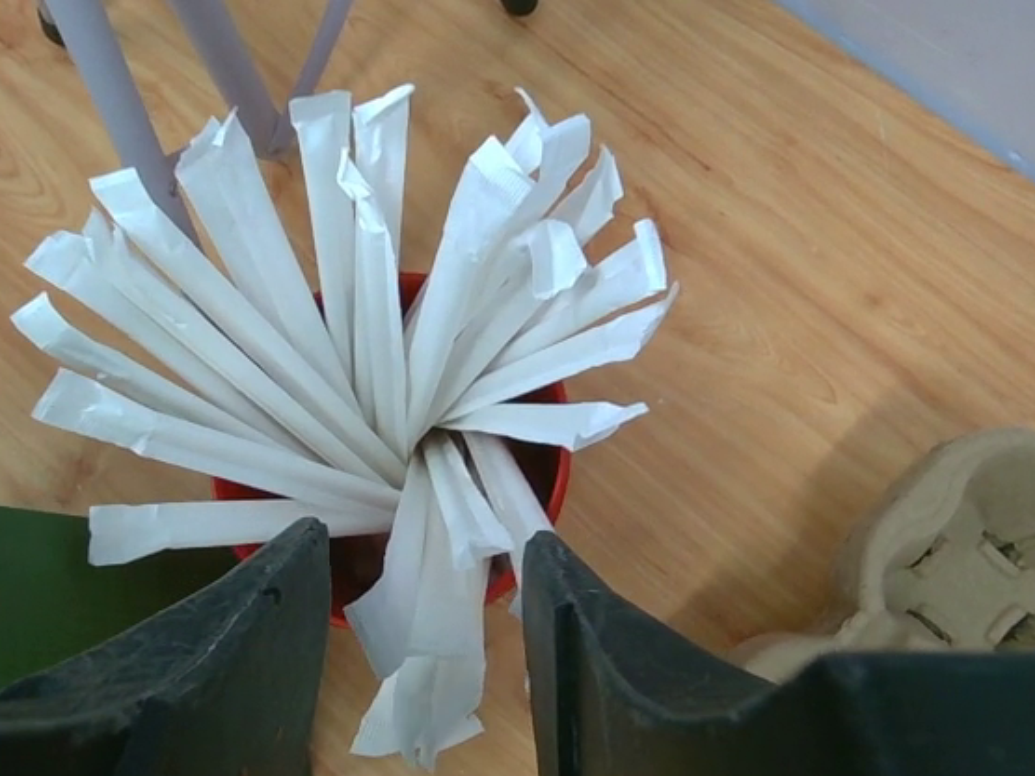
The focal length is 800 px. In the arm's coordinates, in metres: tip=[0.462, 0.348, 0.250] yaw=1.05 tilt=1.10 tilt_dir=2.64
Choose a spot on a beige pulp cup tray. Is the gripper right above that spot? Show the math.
Beige pulp cup tray: pixel (1006, 559)
Going straight down, the gripper lands at: (438, 554)
Gap right in the image ≈ 0.222 m
Gap up in the image ≈ 0.007 m
Image right, in the arm's axes = (cos(yaw), sin(yaw)) = (cos(1.05), sin(1.05)) = (0.498, 0.867)
Image up, in the arm's axes = (-sin(yaw), cos(yaw)) = (-0.867, 0.498)
Move = gap right * image right + gap up * image up = 0.222 * (0.498, 0.867) + 0.007 * (-0.867, 0.498) = (0.104, 0.196) m
Target = tip + move = (0.462, 0.348) + (0.104, 0.196) = (0.566, 0.544) m
Distance to move = sqrt(0.104^2 + 0.196^2) = 0.222 m
Lined up (within 0.02 m)? 0.222 >= 0.02, so no
